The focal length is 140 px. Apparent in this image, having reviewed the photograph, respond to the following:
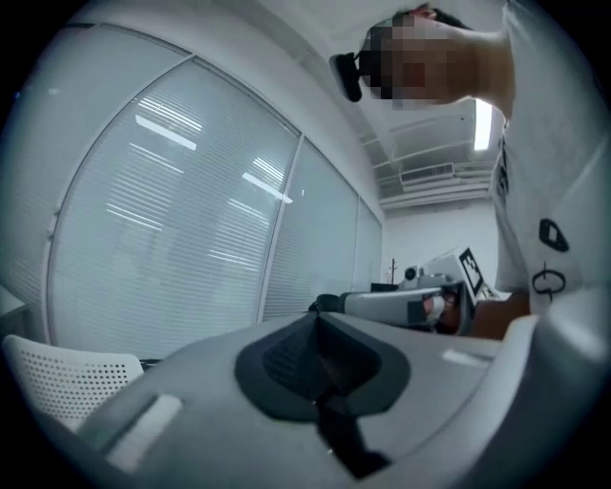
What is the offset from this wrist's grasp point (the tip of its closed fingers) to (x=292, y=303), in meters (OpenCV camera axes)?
(-0.135, 0.366, 0.831)

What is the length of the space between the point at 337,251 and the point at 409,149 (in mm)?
2211

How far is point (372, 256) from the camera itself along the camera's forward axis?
207.1 centimetres

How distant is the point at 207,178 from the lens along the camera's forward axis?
59.6cm

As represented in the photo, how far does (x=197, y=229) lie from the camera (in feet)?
1.85

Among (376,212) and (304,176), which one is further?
(376,212)

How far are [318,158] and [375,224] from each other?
4.977ft

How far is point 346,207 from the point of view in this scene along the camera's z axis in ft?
5.08

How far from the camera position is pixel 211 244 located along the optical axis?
2.007ft

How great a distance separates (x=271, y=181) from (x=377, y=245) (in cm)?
199.9

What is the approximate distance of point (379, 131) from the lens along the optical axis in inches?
65.14

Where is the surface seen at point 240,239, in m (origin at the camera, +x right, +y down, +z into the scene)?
(-0.379, -0.017, 0.721)

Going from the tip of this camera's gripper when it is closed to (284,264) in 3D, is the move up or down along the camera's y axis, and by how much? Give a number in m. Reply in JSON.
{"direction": "down", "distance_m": 0.088}

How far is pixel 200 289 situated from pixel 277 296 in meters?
0.45

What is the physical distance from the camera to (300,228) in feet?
3.41

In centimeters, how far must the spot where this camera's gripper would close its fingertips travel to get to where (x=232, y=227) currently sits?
73.0

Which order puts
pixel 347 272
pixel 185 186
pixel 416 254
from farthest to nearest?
pixel 416 254 > pixel 347 272 > pixel 185 186

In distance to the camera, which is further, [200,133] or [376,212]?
[376,212]

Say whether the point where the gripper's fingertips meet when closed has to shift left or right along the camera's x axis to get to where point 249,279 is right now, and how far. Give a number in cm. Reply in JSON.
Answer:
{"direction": "left", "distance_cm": 34.7}

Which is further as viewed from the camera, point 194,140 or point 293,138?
point 293,138

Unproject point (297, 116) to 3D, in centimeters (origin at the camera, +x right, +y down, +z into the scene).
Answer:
(-12.5, -114.9, 105.5)

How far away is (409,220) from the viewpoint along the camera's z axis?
241.9 cm

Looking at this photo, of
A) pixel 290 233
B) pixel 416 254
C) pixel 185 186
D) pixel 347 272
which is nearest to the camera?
pixel 185 186

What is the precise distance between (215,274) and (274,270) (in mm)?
342

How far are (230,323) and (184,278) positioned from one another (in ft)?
1.07

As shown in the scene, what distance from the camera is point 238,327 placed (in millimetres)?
670

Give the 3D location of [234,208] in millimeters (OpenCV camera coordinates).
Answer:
(-409, -180, 703)
